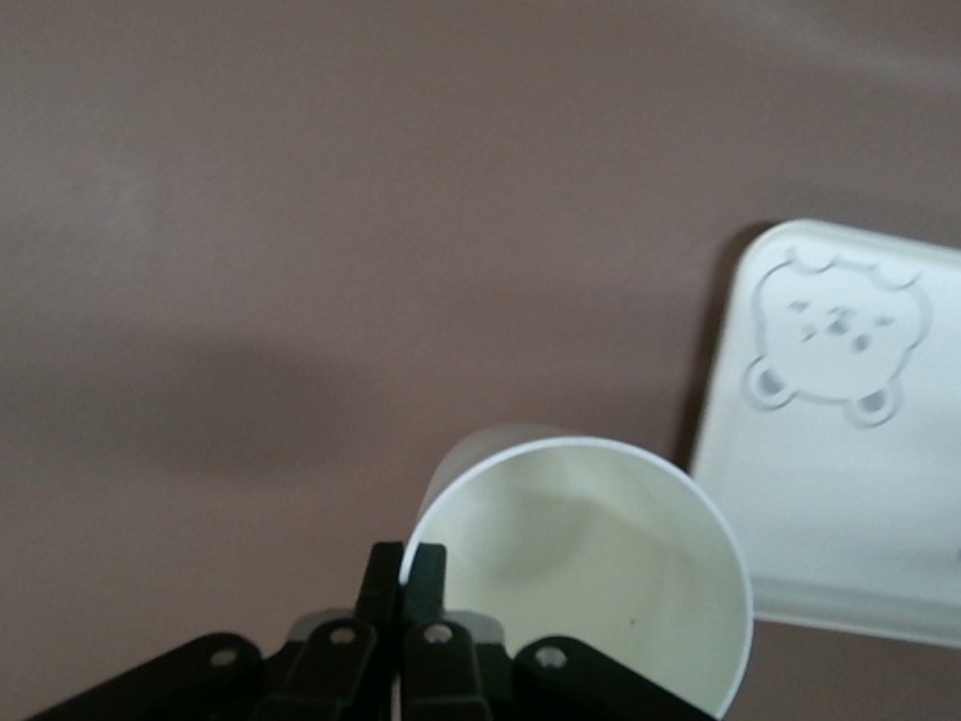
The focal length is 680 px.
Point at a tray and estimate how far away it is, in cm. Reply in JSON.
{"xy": [858, 480], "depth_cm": 38.7}
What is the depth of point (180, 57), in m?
0.337
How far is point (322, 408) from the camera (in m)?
0.364
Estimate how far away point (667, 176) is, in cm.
36.2
